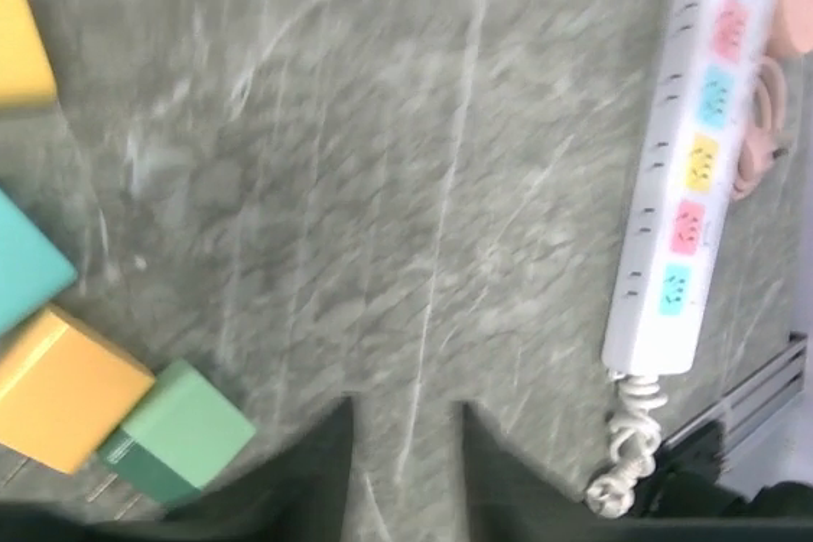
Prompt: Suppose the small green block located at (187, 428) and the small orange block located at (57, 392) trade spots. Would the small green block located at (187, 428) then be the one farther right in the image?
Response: no

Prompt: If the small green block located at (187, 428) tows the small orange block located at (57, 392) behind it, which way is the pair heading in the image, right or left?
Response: right

